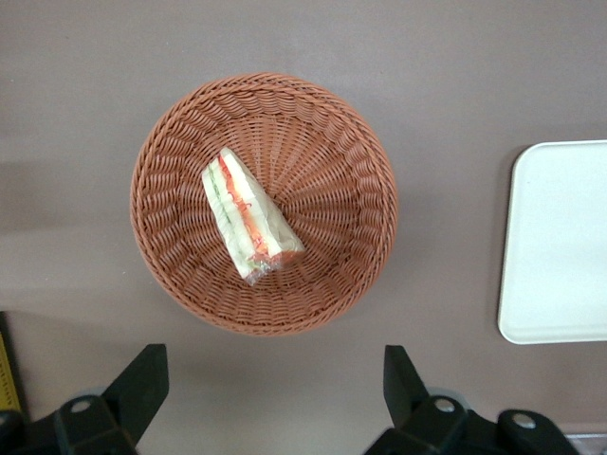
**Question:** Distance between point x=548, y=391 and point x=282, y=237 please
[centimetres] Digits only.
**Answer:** 46.4

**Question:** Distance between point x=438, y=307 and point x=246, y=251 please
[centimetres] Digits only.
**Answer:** 28.9

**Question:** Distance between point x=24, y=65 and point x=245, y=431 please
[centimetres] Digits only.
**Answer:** 55.2

